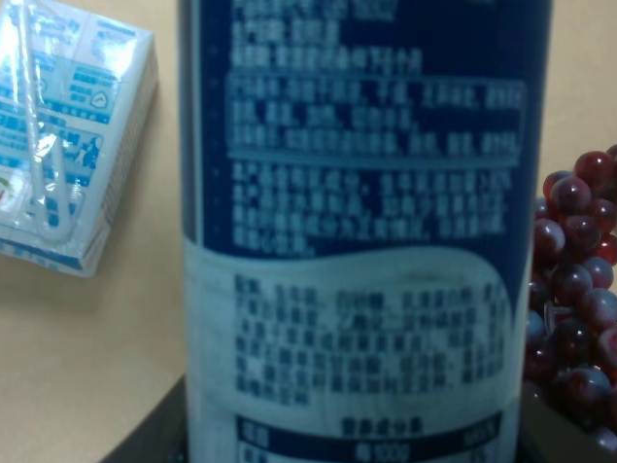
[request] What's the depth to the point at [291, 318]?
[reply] 7.1cm.
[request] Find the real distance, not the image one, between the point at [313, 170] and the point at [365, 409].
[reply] 2.9cm.
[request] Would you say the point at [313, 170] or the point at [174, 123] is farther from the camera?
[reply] The point at [174, 123].
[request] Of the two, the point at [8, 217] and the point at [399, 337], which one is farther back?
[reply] The point at [8, 217].
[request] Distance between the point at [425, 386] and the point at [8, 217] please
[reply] 20.8cm.
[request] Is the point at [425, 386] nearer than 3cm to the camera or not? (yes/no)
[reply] No.
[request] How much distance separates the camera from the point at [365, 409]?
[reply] 7.1cm.
